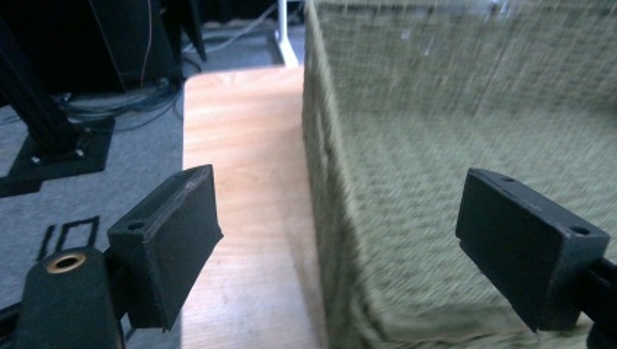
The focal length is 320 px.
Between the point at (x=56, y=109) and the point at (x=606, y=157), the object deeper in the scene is the point at (x=56, y=109).
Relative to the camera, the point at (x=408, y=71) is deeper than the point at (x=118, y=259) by 20.6 cm.
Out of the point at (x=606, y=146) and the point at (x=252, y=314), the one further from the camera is the point at (x=606, y=146).
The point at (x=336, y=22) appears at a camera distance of 23.0 cm.
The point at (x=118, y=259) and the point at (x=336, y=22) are 21.8 cm apart.
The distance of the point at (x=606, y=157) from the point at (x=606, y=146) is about 2.1 cm.
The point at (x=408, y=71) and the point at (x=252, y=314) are 22.7 cm apart.
